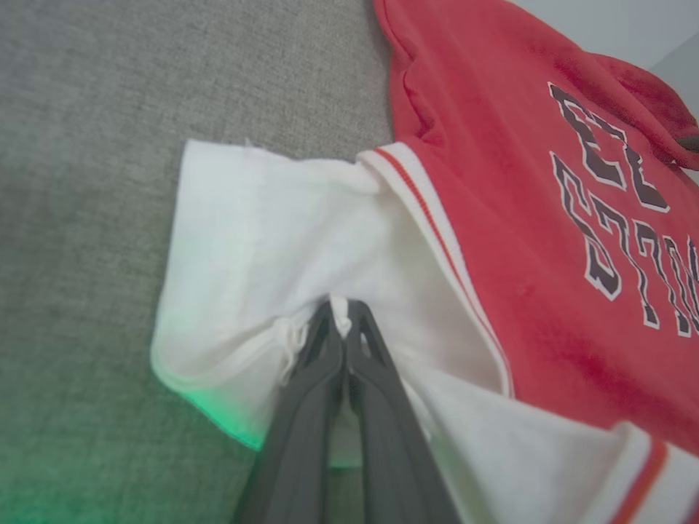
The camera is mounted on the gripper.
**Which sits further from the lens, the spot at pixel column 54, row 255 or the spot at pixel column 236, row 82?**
spot at pixel column 236, row 82

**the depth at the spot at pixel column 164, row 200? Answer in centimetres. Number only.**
9.0

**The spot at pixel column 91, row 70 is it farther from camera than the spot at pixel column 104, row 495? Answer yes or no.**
yes

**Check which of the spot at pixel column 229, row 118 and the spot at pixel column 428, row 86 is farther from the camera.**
spot at pixel column 428, row 86

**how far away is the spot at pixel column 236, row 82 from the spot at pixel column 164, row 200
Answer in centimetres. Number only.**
4.7

